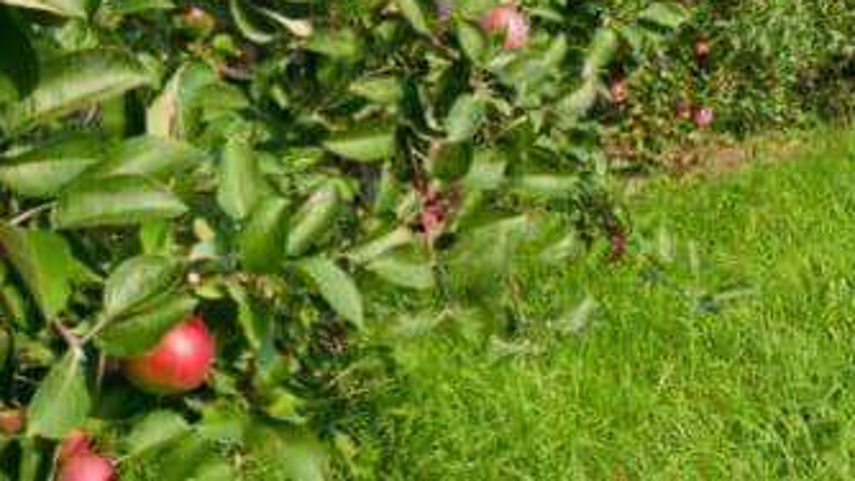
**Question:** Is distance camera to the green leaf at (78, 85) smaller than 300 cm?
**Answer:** yes

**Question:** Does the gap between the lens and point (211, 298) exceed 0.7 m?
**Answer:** yes

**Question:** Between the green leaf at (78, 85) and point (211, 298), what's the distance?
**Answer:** 0.260 m

